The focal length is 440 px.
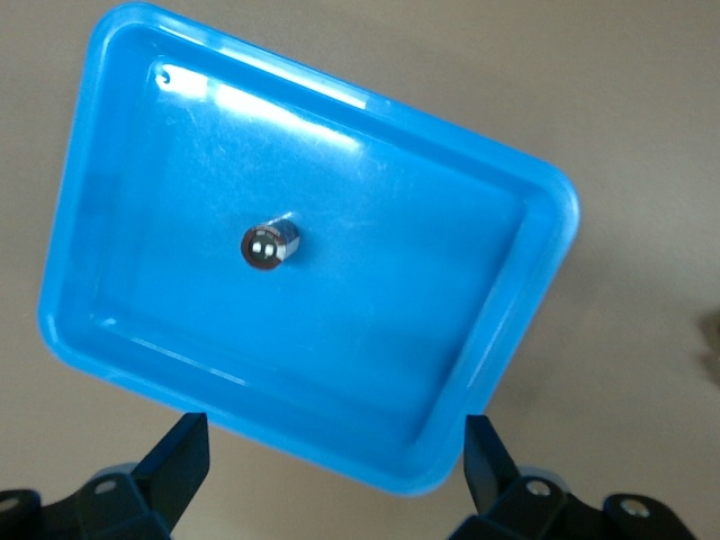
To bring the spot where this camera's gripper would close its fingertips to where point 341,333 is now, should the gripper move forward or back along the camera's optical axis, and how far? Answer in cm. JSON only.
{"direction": "forward", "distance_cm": 17.5}

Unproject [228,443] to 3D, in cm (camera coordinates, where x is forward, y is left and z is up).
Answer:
(37.1, 11.5, -14.4)

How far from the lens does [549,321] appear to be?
32.5 centimetres

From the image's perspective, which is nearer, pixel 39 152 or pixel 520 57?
pixel 520 57

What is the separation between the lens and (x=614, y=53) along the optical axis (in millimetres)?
279

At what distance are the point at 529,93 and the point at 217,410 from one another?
0.32 meters

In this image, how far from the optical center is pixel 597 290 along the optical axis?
316 mm

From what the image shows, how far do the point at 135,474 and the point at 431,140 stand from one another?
23.5 cm

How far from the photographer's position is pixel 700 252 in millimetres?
304

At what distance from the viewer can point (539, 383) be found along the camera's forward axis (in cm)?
33.7

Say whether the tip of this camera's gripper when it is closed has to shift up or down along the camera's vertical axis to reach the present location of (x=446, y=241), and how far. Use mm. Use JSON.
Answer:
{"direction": "up", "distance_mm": 86}

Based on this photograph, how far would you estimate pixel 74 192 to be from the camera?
0.30m

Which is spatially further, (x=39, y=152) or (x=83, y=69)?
(x=39, y=152)

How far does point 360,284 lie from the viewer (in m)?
0.33

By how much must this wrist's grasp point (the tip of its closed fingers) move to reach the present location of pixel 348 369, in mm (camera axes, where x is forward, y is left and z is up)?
(182, 2, -13)

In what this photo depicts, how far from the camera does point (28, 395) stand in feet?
1.23

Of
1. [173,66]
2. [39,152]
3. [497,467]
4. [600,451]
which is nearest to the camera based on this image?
[497,467]

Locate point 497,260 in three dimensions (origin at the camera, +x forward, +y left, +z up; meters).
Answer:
(0.316, -0.097, 0.010)

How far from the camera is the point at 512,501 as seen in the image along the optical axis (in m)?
0.10

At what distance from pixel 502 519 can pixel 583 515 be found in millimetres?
27

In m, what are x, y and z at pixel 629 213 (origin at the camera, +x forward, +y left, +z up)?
(0.302, -0.185, 0.043)

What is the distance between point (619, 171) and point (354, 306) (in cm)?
20.8

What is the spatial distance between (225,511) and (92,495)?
0.34m

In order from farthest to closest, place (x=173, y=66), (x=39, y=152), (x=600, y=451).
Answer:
(x=600, y=451) > (x=39, y=152) > (x=173, y=66)

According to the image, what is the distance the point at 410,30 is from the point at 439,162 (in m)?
0.09

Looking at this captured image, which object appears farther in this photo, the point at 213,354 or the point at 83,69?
the point at 213,354

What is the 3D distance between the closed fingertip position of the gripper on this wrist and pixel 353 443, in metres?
0.20
